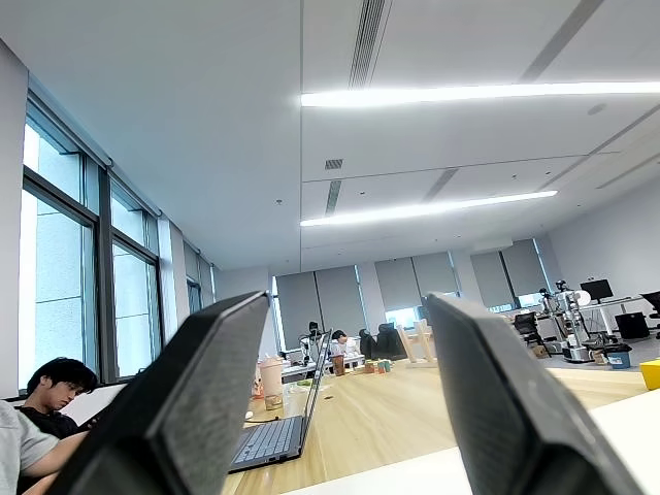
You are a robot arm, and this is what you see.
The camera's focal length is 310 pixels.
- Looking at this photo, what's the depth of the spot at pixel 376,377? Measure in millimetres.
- 1065 mm
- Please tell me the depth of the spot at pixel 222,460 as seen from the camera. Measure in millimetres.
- 71 mm
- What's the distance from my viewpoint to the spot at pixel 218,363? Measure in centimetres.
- 6.7 cm
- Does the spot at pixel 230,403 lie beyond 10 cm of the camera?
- no
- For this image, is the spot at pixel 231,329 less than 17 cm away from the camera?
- yes
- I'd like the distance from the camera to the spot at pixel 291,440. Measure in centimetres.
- 55.2 cm
